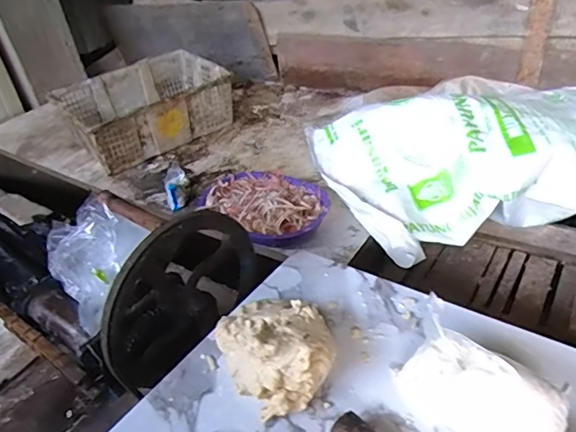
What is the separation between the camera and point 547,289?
112.4 cm

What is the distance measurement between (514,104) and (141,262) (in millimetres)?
879

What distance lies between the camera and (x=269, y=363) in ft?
1.74

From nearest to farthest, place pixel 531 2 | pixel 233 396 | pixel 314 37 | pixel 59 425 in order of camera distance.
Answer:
pixel 233 396
pixel 59 425
pixel 531 2
pixel 314 37

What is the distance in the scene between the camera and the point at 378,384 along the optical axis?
0.56 metres

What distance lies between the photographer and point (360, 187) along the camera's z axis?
1.10 metres

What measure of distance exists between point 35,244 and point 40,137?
0.80 metres

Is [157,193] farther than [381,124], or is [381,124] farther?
[157,193]

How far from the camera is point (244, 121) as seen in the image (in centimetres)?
162.7

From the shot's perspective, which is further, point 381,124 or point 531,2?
point 531,2

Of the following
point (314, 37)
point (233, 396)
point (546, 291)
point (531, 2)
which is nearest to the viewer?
point (233, 396)

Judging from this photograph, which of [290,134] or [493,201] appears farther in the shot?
[290,134]

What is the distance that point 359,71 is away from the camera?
1654mm

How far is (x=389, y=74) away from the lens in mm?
1609

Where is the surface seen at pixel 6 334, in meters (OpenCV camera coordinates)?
(-0.561, 0.236, 1.025)

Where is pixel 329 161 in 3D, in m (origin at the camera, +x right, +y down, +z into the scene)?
(0.095, -0.127, 1.156)

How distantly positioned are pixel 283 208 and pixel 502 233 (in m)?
0.51

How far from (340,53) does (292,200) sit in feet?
2.63

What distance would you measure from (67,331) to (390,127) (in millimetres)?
776

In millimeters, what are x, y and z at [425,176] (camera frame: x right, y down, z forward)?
(295, -85, 1070)

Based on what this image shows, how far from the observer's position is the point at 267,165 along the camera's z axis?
4.570ft

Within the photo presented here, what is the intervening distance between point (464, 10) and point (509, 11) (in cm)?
12.4

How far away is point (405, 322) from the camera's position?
0.62m
